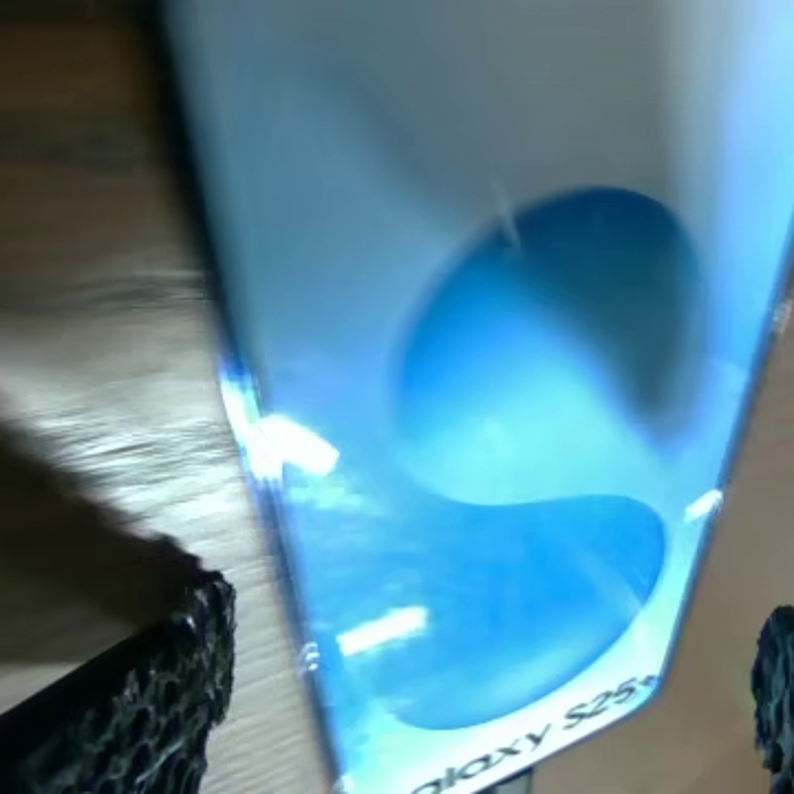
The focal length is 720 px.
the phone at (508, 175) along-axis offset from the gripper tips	9 mm.
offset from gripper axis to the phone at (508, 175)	Right 3 mm; up 60 mm.
